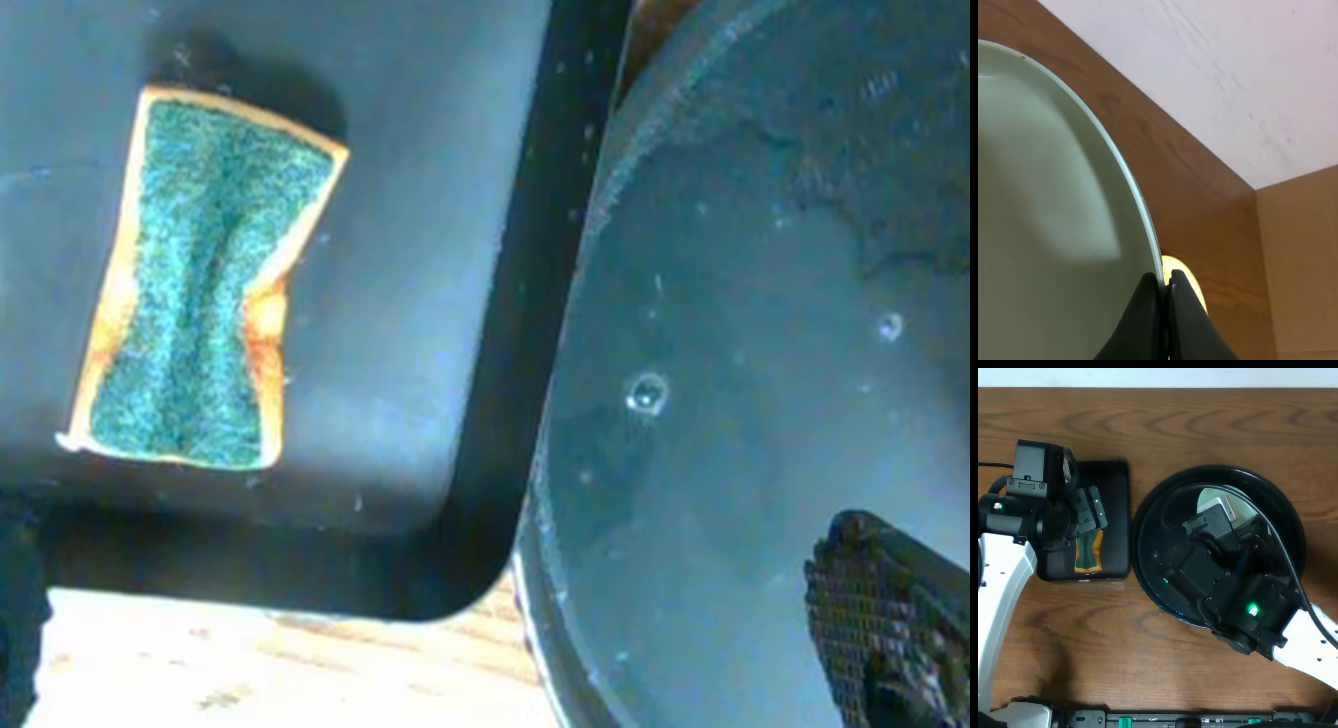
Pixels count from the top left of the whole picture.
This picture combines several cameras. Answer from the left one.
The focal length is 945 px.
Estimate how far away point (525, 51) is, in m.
0.281
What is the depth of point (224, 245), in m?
0.236
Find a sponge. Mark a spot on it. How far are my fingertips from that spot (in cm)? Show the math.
Where the fingertips would meet: at (417, 559), depth ≈ 9.5 cm
Sponge: at (201, 281), depth ≈ 23.5 cm
Forward = object depth − fingertip depth = 23.5 − 9.5 = 14.0 cm
Right of the fingertips ≈ -5.5 cm
Down from the fingertips ≈ -2.0 cm
Straight-line distance = √(forward² + right² + down²) = √(14.0² + (-5.5)² + (-2.0)²) = 15.2 cm
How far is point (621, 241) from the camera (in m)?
0.289
